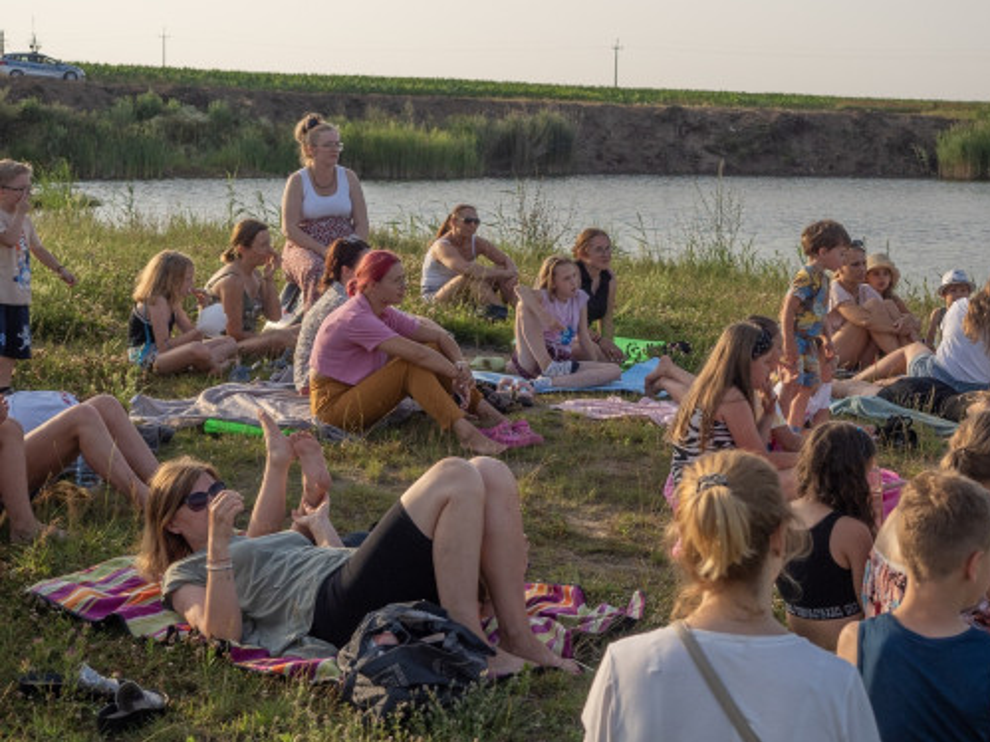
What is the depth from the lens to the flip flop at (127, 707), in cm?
422.3
